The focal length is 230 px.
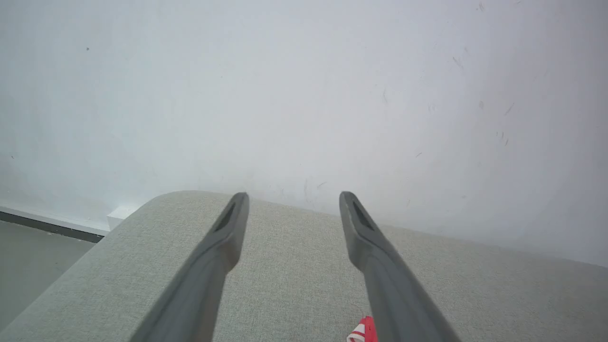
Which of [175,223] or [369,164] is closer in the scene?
[175,223]

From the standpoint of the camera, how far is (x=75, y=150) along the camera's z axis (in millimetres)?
617

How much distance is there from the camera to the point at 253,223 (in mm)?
396

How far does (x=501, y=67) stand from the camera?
1.456 ft

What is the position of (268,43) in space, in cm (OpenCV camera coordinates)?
(-6.5, -23.8, 46.2)

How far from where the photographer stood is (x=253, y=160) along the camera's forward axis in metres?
0.578

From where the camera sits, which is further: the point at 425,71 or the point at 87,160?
the point at 87,160

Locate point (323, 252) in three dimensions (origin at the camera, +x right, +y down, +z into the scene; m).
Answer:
(0.033, 0.131, 0.350)

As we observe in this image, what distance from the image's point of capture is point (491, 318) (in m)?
0.276

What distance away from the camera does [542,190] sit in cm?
54.7

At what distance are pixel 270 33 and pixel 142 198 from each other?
57.1 centimetres

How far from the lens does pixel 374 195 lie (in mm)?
589

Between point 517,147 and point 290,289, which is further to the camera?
point 517,147

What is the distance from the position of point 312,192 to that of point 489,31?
489 mm

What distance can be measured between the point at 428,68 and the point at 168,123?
0.581 m

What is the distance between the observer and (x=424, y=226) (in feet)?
2.023

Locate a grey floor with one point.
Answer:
[33,257]

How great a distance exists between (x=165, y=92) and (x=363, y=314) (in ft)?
1.851
